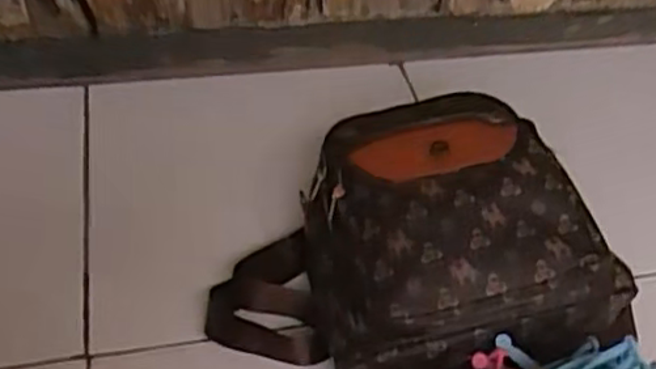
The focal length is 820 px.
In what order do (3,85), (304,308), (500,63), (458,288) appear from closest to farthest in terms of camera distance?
(458,288)
(304,308)
(3,85)
(500,63)

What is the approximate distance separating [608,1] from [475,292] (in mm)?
599

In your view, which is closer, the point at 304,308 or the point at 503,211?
the point at 503,211

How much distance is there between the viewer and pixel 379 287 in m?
0.663

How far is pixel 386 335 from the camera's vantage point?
2.167 ft

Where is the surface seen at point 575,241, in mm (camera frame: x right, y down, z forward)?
(206, 48, 677)

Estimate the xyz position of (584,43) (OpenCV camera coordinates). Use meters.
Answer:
(0.344, -0.189, 1.085)

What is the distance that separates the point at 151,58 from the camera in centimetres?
99.0

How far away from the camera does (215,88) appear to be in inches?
40.12

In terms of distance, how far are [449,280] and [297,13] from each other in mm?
467

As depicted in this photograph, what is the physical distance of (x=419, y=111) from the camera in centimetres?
79.2

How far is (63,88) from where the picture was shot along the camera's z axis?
96.6 centimetres

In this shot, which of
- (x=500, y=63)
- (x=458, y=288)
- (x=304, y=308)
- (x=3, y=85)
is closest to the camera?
(x=458, y=288)

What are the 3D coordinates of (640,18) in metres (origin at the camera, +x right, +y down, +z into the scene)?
(0.424, -0.225, 1.092)

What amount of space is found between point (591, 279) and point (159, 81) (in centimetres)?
57.4

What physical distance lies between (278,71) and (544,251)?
474mm

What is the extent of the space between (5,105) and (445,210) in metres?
0.556

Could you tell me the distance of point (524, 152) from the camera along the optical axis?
71.3 cm

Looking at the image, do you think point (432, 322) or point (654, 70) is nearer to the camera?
point (432, 322)

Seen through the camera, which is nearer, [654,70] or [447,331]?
[447,331]

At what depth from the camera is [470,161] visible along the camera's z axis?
0.713 m

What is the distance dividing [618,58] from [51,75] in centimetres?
71.5

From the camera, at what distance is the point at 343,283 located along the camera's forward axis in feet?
2.322
